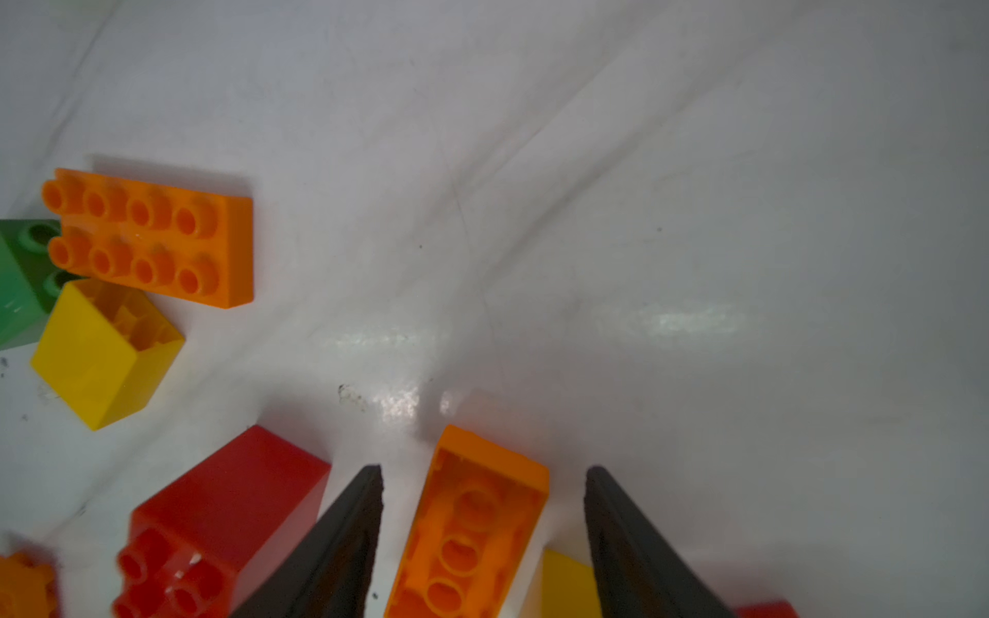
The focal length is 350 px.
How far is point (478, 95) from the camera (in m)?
0.09
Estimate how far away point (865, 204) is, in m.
0.08
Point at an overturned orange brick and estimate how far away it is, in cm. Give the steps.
Location: (476, 534)
Opposite edges: (414, 520), (524, 554)
Size in the image = sqrt((524 - 414)^2 + (554 - 520)^2) = 115 px
True size: about 3.2 cm
Distance = focal length * true size / size in the image = 350 * 3.2 / 115 = 9.7 cm
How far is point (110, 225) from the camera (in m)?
0.11
